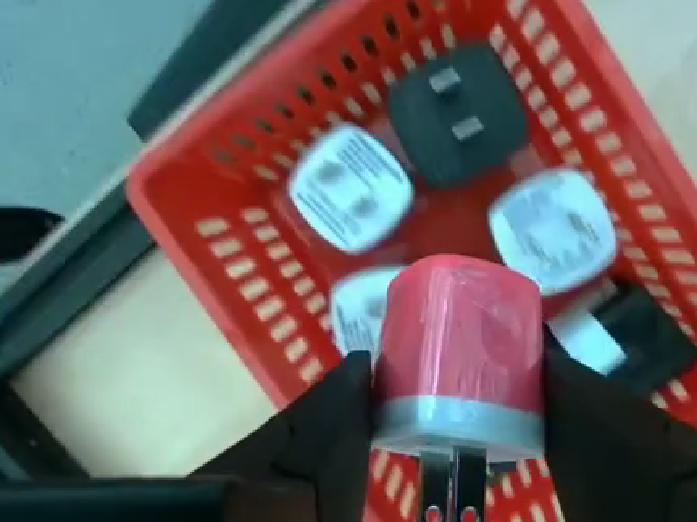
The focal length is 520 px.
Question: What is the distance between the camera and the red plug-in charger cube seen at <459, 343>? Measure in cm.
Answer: ~8.6 cm

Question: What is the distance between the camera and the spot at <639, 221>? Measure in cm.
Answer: ~12.6 cm

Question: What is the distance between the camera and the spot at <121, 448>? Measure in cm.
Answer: ~21.1 cm

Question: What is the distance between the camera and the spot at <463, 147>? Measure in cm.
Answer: ~13.0 cm

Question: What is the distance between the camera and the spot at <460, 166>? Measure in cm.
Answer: ~13.1 cm

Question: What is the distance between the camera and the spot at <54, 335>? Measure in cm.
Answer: ~20.6 cm

